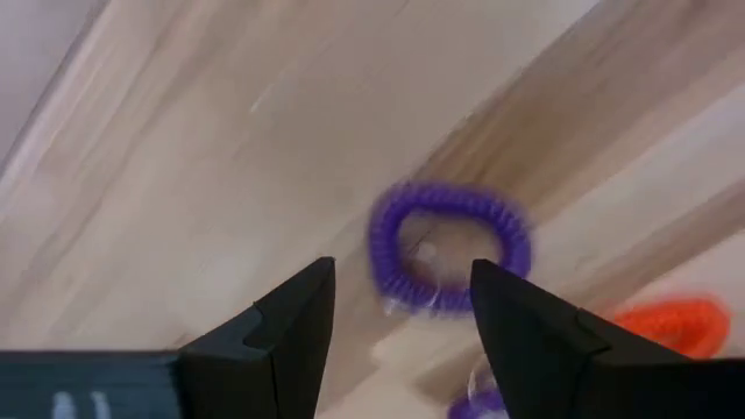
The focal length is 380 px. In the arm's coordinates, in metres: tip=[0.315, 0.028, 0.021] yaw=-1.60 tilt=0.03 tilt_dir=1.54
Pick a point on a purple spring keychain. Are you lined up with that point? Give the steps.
Purple spring keychain: pixel (444, 199)
Where the gripper would land: (408, 255)
Offset right in the picture ≈ 0.009 m
Offset up in the picture ≈ 0.020 m
Picture right, in the arm's axes = (cos(yaw), sin(yaw)) = (cos(-1.60), sin(-1.60)) = (-0.029, -1.000)
Picture up, in the arm's axes = (-sin(yaw), cos(yaw)) = (1.000, -0.029)
Move = offset right × picture right + offset up × picture up = 0.009 × (-0.029, -1.000) + 0.020 × (1.000, -0.029) = (0.020, -0.010) m
Target = tip + move = (0.315, 0.028) + (0.020, -0.010) = (0.335, 0.018) m
Distance to move = √(0.020² + (-0.010)²) = 0.022 m
Lined up (within 0.02 m)? 0.022 ≥ 0.02, so no
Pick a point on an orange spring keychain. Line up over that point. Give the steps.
Orange spring keychain: pixel (683, 324)
Where the gripper would land: (408, 255)
Offset right in the picture ≈ 0.093 m
Offset up in the picture ≈ -0.022 m
Picture right, in the arm's axes = (cos(yaw), sin(yaw)) = (cos(-1.60), sin(-1.60)) = (-0.029, -1.000)
Picture up, in the arm's axes = (-sin(yaw), cos(yaw)) = (1.000, -0.029)
Move = offset right × picture right + offset up × picture up = 0.093 × (-0.029, -1.000) + (-0.022) × (1.000, -0.029) = (-0.025, -0.092) m
Target = tip + move = (0.315, 0.028) + (-0.025, -0.092) = (0.290, -0.064) m
Distance to move = √((-0.025)² + (-0.092)²) = 0.095 m
Already lined up (within 0.02 m)? 0.095 ≥ 0.02, so no
